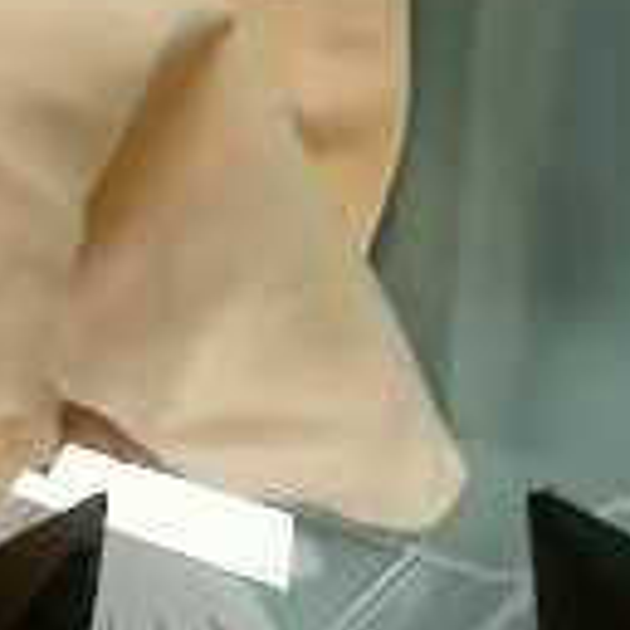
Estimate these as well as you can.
Query: What distance is pixel <554, 383> from the camera at?
Result: 19 centimeters, roughly.
Query: How far back from the lens is pixel <393, 2>?
Result: I'd say 19 centimeters.
Query: What is the depth value of pixel <500, 432>?
Result: I'd estimate 20 centimeters.
Query: Is pixel <588, 90> nearer to the camera than pixel <373, 490>, or the other way round?
Result: That would be pixel <588, 90>.
Query: In this picture, how far from the camera is pixel <256, 310>?
Result: 20 centimeters.
Query: Is pixel <451, 422> nearer than 9 centimeters to the camera or not? Yes or no?
Result: No.
Query: what's the real distance pixel <256, 310> to pixel <588, 90>
Result: Around 7 centimeters.
